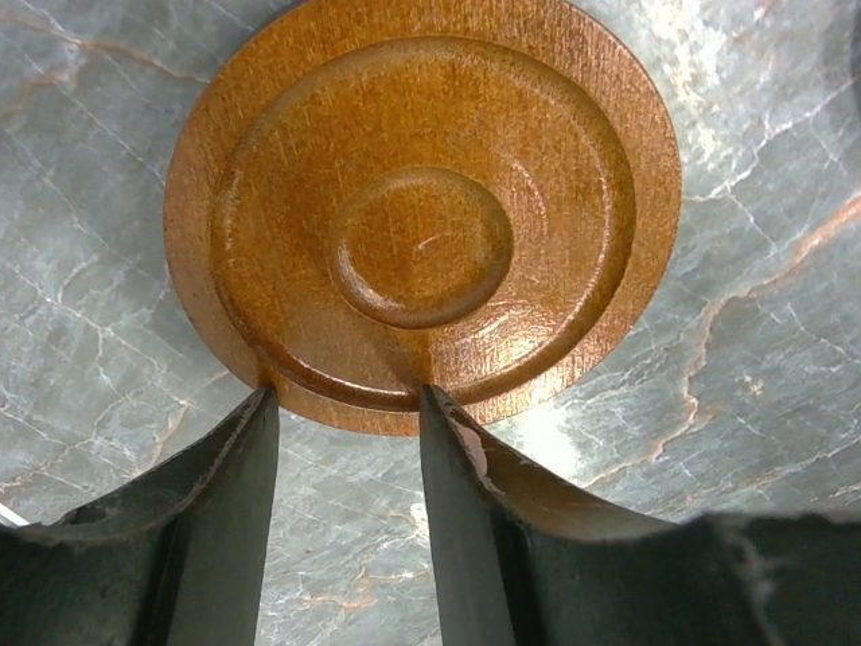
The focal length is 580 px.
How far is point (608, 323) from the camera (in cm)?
14.2
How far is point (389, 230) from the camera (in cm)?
13.0
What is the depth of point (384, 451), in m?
0.179
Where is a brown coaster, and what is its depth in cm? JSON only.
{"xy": [427, 182], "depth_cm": 12.4}
